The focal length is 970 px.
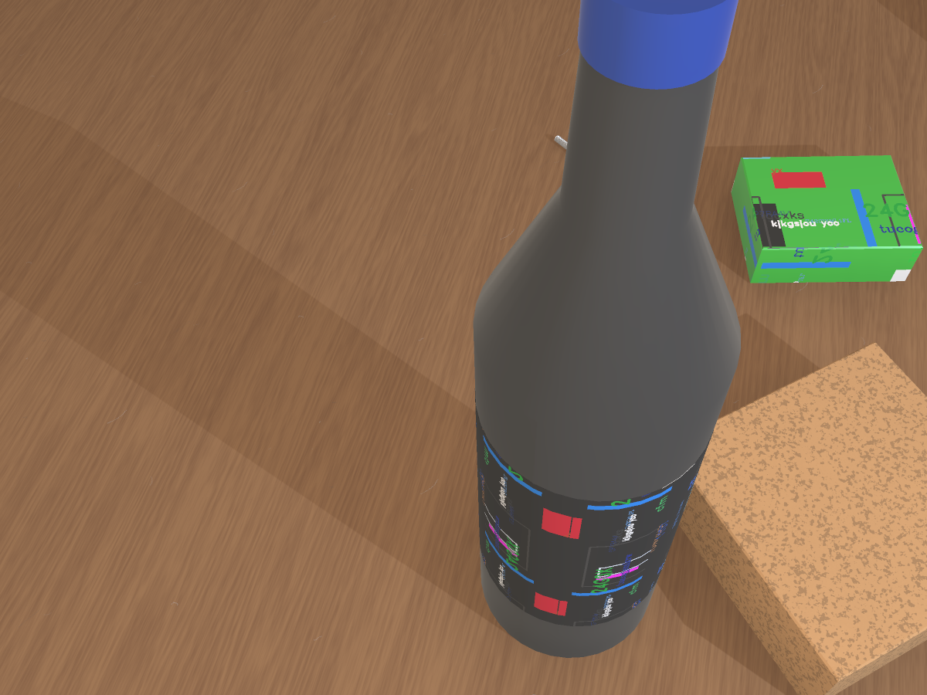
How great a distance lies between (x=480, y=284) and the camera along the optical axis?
52.3 cm

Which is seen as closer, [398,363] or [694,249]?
[694,249]

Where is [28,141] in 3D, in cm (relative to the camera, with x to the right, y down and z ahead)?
(-26.9, -12.7, 59.7)

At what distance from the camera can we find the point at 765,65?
620mm

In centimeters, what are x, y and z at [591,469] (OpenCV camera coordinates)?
(3.6, 3.4, 26.9)

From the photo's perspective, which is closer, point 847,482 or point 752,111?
point 847,482

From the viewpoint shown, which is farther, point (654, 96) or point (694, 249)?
point (694, 249)

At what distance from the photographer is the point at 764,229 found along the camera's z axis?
1.649 feet

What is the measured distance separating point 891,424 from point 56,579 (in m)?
0.376

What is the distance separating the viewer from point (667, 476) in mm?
281

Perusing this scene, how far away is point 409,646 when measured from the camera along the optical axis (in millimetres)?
412

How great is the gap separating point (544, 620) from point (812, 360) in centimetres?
21.0

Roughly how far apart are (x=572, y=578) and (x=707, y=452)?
0.109 metres

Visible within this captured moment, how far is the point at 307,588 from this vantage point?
1.404 ft

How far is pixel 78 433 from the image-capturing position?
47.6cm

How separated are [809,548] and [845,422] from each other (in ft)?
0.210

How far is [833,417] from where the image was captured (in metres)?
0.422

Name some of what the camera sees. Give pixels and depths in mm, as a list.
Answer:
- bottle (606, 340): 239 mm
